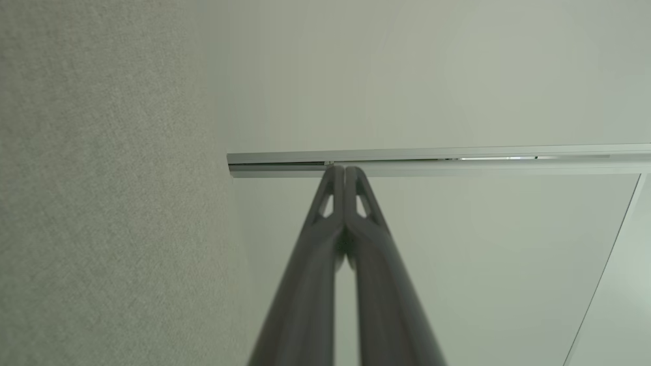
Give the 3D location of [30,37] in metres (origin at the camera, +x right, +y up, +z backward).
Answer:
(-0.149, 0.073, -0.161)

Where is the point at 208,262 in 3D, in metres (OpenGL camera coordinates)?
(-0.121, -0.083, -0.355)

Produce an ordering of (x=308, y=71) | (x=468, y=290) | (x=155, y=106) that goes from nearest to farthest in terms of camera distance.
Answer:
1. (x=155, y=106)
2. (x=308, y=71)
3. (x=468, y=290)

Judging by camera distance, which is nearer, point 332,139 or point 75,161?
point 75,161

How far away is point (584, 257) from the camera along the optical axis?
2.849ft

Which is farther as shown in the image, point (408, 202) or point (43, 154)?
point (408, 202)

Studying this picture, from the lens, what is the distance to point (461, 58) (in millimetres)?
632

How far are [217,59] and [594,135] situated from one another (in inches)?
35.27

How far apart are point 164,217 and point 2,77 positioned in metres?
0.15

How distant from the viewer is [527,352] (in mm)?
1057

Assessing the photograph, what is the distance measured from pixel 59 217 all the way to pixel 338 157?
1.976 ft

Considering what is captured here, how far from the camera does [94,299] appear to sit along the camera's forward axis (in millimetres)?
205

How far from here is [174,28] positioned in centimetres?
29.4

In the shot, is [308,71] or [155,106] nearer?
[155,106]

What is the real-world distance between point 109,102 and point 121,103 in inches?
0.42

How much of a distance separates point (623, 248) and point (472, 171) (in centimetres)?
56.0

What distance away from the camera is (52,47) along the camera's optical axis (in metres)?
0.17

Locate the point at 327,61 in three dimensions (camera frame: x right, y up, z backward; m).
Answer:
(0.005, 0.252, -0.644)

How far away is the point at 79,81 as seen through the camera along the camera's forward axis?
0.19 metres

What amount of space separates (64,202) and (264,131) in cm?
55.9

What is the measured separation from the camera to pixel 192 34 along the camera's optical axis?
1.081 feet

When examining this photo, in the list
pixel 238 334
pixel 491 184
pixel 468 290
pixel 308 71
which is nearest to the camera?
pixel 238 334

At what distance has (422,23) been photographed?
1.966ft
